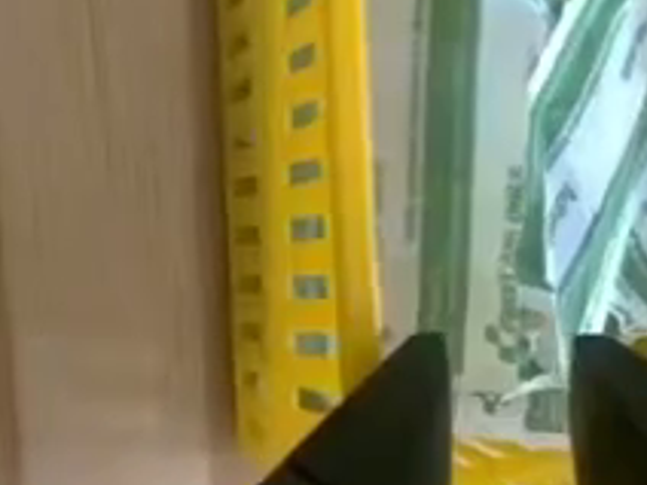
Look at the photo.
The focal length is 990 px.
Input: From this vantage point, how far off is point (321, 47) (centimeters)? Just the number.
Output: 11.4
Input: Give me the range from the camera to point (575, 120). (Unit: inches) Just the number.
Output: 5.8
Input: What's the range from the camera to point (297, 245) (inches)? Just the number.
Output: 4.9
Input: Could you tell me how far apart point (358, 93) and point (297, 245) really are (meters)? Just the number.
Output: 0.023
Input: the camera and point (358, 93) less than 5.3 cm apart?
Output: No
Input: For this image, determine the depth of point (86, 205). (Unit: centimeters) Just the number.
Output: 15.0
